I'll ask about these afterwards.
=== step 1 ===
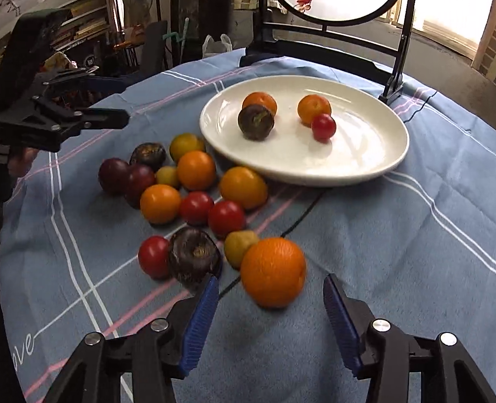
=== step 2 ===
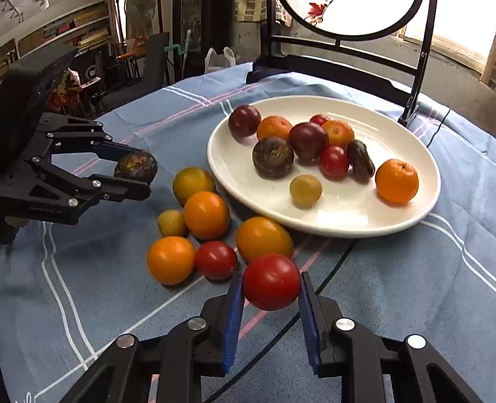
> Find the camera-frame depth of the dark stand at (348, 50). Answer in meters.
0.363 meters.
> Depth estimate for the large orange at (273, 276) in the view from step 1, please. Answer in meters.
0.130 meters.
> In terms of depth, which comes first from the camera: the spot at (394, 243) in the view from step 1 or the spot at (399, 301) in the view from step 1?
The spot at (399, 301) in the view from step 1.
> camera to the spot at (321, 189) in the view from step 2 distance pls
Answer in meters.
0.204 meters.
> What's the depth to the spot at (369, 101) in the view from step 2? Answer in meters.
0.417 meters.
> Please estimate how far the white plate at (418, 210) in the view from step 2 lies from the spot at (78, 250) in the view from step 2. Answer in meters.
0.321 meters.
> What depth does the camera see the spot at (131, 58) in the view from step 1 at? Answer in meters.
2.620 meters.
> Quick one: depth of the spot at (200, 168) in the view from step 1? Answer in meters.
0.215 meters.
